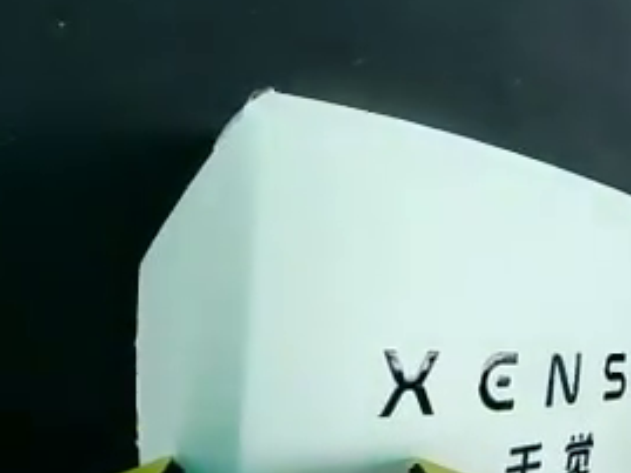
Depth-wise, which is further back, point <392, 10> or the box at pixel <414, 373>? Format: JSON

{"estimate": "point <392, 10>"}

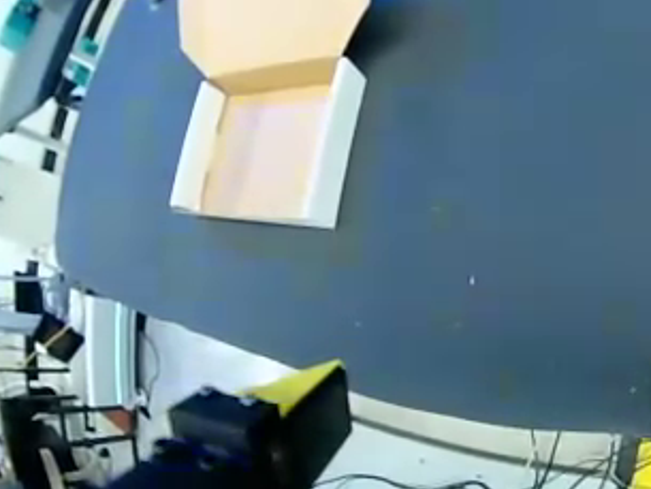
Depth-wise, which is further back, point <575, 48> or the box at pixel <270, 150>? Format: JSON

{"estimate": "box at pixel <270, 150>"}

